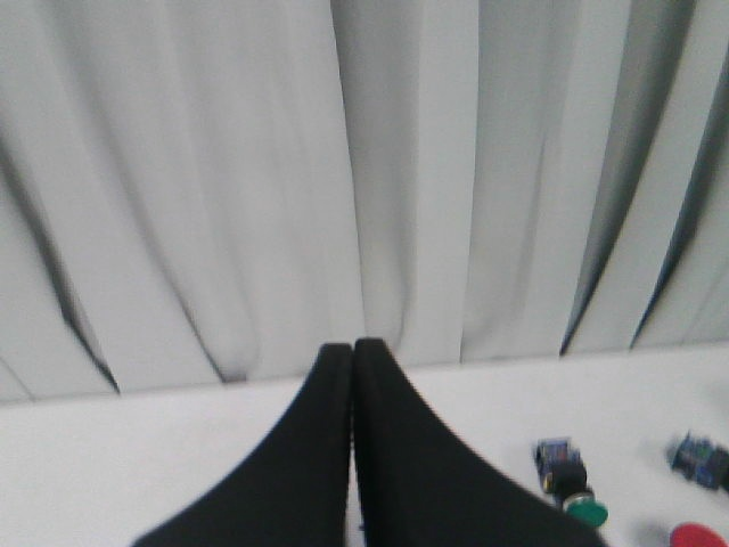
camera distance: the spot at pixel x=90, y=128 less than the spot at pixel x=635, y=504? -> yes
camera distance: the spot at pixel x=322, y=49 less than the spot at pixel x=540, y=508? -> no
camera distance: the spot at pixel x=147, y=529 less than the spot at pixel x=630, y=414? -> yes
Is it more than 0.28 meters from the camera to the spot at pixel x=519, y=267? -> yes
